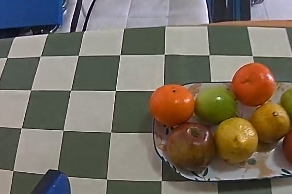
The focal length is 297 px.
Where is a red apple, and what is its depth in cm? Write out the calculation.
Position in the image: (191, 145)
Edges: (174, 128), (207, 165)
Size in pixels = √((207 - 174)² + (165 - 128)²) = 50 px
Actual size ≈ 6.4 cm
Distance = focal length · actual size / size in pixels = 297 · 6.4 / 50 = 38.0 cm
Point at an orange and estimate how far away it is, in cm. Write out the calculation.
Position in the image: (173, 103)
Edges: (148, 105), (194, 105)
Size in pixels = 194 - 148 = 46 px
Actual size ≈ 6.3 cm
Distance = focal length · actual size / size in pixels = 297 · 6.3 / 46 = 40.7 cm
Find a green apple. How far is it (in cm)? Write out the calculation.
Position in the image: (215, 105)
Edges: (195, 112), (233, 96)
Size in pixels = √((233 - 195)² + (112 - 96)²) = 41 px
Actual size ≈ 6.0 cm
Distance = focal length · actual size / size in pixels = 297 · 6.0 / 41 = 43.5 cm
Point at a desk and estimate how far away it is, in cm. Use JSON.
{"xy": [102, 99], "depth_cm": 48.0}
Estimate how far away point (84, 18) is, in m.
1.07
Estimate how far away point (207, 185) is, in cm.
40.8
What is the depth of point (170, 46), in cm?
53.9
